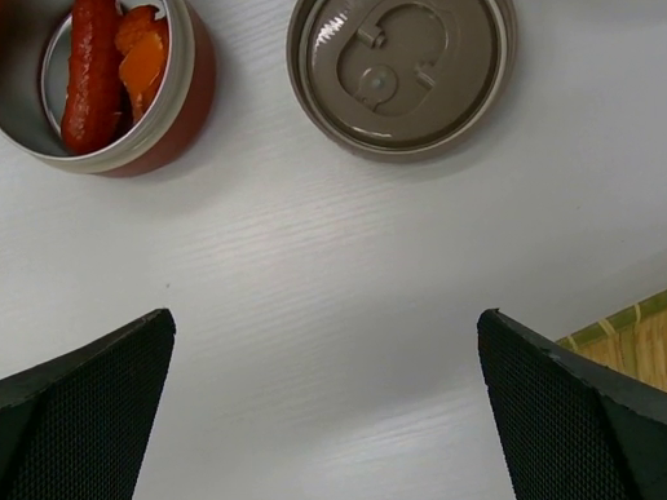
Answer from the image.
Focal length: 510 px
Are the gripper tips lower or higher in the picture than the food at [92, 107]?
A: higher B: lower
B
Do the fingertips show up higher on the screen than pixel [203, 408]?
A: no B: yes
B
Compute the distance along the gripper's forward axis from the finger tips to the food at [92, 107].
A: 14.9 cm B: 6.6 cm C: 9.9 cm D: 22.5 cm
A
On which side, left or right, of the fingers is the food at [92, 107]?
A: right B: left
B
